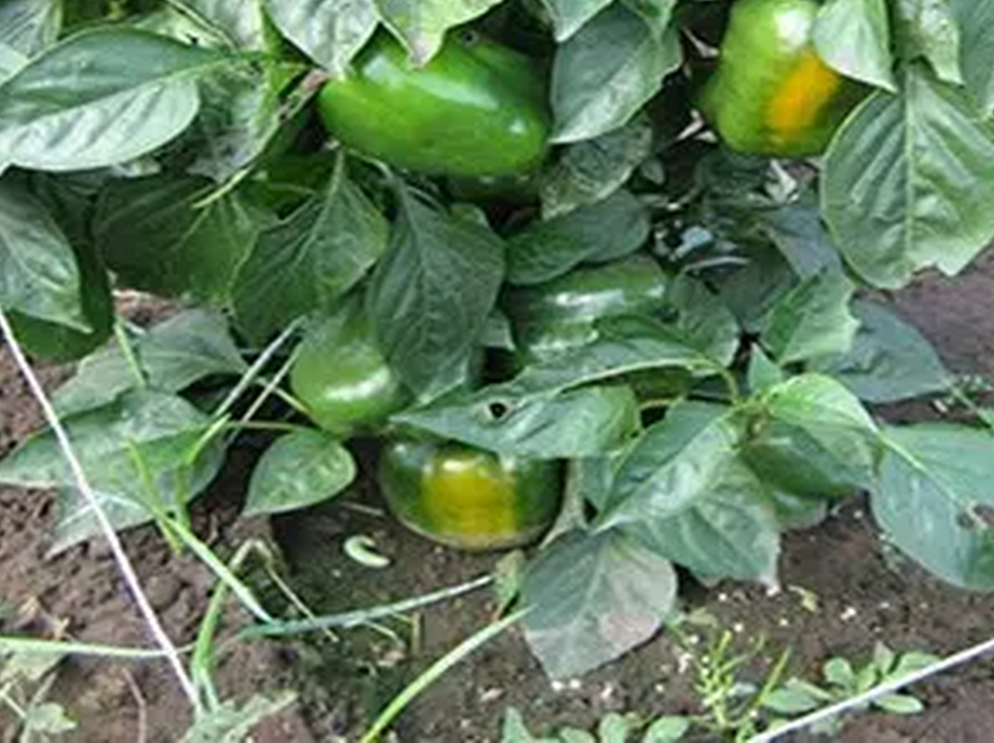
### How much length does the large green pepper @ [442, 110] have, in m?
0.1m.

